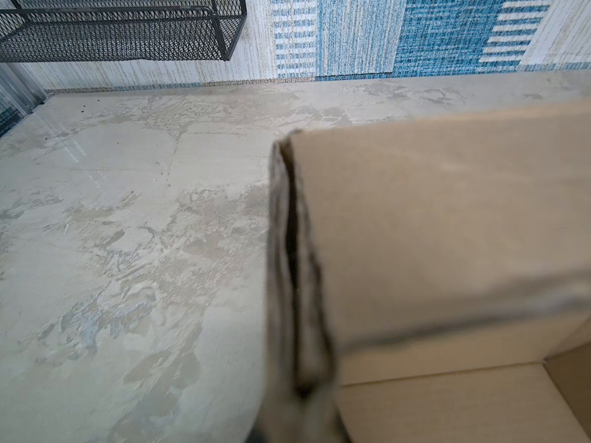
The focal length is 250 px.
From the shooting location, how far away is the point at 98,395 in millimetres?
160

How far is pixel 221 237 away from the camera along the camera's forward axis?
22.4 centimetres

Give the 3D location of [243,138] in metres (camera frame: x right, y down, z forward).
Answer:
(-0.066, -0.099, 0.310)

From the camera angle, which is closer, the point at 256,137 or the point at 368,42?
the point at 256,137

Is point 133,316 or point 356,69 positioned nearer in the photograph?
point 133,316

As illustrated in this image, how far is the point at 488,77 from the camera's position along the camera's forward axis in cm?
37.1

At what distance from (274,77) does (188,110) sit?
0.16m

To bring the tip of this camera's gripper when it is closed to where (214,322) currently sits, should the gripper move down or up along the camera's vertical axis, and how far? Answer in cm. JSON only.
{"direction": "down", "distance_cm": 2.0}

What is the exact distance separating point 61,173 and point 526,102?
0.59 metres

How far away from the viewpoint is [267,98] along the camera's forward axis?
365mm

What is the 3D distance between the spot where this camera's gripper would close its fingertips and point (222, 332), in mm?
101

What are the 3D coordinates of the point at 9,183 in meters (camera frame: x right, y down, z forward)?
(-0.328, -0.041, 0.284)

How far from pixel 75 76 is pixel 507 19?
0.70m

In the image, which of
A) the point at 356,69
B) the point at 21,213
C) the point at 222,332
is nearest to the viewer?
the point at 222,332

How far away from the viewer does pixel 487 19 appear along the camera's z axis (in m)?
0.36

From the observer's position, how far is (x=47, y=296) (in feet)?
0.66

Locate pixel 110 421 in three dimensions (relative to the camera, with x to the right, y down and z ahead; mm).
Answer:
(-111, 112, 152)

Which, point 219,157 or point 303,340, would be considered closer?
point 303,340

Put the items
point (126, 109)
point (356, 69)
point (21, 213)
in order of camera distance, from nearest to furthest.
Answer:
point (21, 213) → point (126, 109) → point (356, 69)

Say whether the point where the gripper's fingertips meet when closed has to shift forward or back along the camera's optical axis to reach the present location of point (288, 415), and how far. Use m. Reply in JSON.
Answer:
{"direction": "back", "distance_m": 0.028}

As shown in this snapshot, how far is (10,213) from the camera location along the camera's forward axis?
257 mm

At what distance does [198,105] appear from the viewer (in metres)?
0.37

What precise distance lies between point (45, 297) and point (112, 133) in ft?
0.72

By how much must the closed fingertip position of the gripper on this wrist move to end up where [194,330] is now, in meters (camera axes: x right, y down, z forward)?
(-0.072, 0.024, 0.084)

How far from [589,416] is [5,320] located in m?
0.38

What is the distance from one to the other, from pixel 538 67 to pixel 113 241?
0.66 m

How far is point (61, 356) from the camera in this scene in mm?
175
